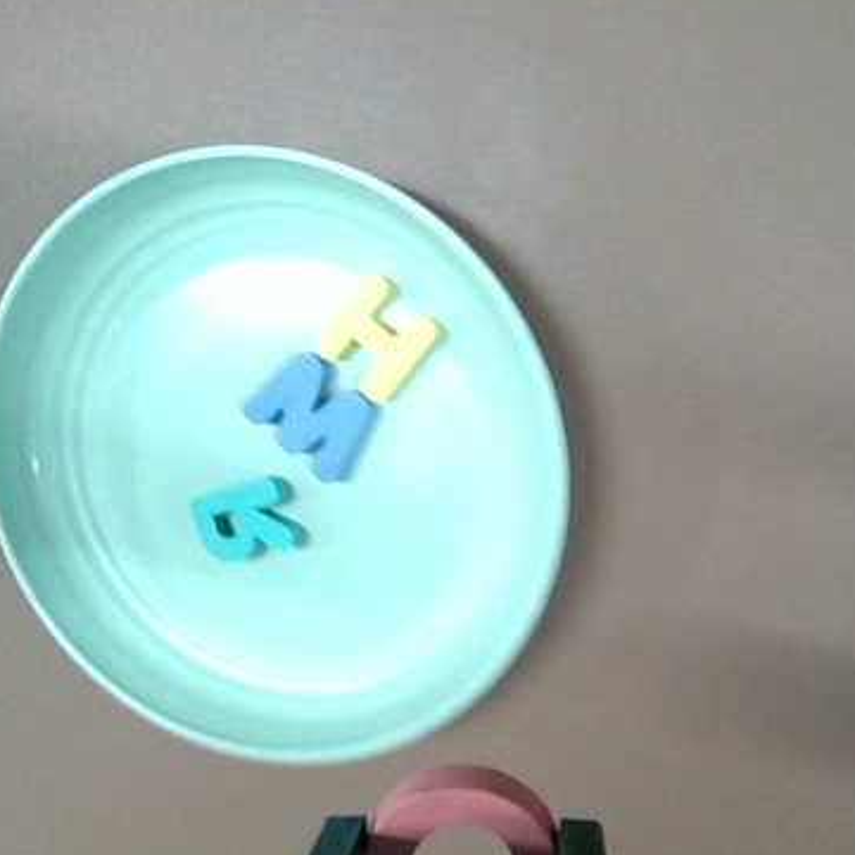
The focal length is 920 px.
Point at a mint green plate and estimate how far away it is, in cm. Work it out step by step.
Location: (203, 269)
Edges: (273, 150), (273, 758)
Size in the image = 758 - 150 = 608 px
Real size: about 19.8 cm
Depth = focal length * real size / size in the image = 920 * 19.8 / 608 = 30.0 cm
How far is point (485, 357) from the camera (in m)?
0.288
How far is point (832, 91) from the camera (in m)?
0.262
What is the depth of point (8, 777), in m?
0.376
